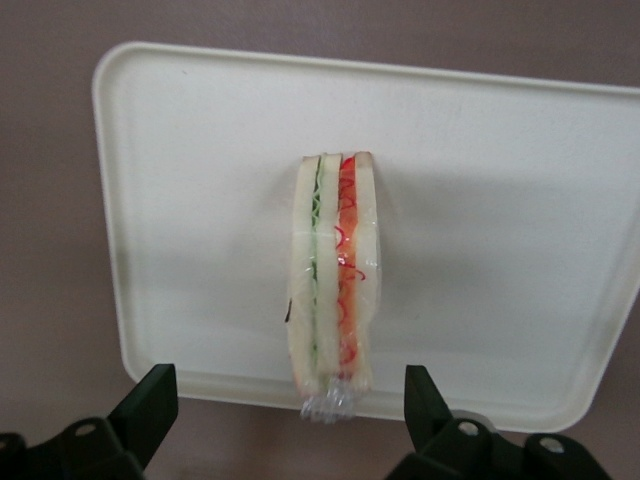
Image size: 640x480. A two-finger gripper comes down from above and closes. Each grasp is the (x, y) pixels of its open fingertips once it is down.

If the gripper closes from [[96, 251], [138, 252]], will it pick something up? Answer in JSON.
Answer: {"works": true}

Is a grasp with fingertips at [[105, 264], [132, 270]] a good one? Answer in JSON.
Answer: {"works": true}

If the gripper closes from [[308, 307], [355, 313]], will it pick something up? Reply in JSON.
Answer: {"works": false, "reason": "too_narrow"}

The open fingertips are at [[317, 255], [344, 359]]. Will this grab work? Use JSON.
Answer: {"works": false, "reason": "finger_hits_object"}

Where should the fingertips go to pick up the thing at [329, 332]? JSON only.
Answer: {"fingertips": [[270, 286], [397, 293]]}

